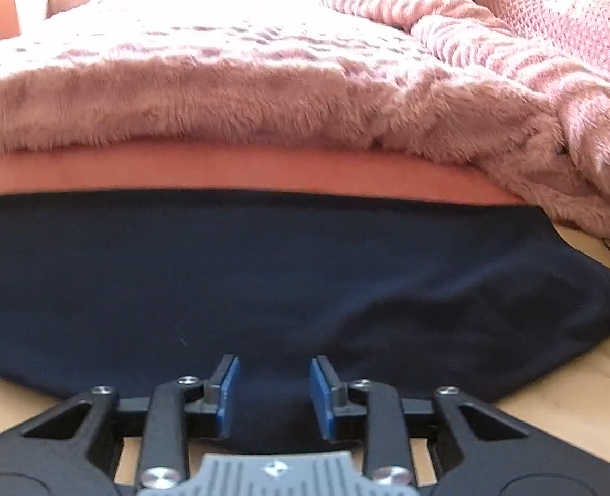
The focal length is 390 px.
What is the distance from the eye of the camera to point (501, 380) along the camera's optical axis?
0.206 metres

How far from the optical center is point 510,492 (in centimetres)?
4.8

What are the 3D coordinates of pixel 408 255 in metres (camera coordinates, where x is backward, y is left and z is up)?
(-0.287, -0.077, -0.005)

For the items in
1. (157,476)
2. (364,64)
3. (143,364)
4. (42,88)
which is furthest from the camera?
(364,64)

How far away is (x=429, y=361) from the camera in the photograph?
0.693 feet

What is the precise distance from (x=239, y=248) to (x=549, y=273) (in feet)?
0.798

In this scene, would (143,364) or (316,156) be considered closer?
(143,364)

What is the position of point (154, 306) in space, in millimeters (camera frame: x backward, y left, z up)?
(-227, 92, -35)

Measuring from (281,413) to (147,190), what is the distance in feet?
0.725

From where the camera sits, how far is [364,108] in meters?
0.390

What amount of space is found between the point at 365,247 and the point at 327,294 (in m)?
0.059

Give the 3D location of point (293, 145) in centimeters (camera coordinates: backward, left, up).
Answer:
(-40.3, 1.1, 10.8)

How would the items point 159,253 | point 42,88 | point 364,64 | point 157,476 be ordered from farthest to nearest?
point 364,64, point 42,88, point 159,253, point 157,476

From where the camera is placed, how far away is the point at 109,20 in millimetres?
876

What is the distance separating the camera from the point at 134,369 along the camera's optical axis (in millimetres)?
193

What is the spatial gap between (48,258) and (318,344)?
204 mm

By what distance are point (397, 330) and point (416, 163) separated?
0.252 meters

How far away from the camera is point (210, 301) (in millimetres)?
236

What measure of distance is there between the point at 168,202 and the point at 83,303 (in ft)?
0.375

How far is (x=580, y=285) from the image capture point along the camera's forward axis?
0.853 feet

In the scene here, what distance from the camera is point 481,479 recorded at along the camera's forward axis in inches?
2.05

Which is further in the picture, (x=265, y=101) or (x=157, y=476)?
(x=265, y=101)
